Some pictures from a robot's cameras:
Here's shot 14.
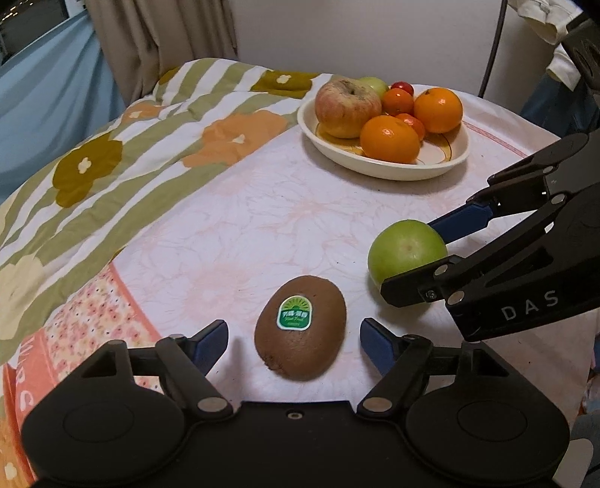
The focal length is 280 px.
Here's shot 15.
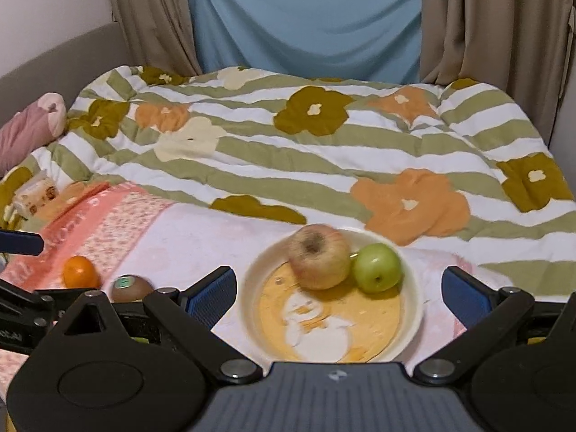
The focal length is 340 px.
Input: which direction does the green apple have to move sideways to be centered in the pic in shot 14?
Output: Left.
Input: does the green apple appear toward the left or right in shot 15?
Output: Right.
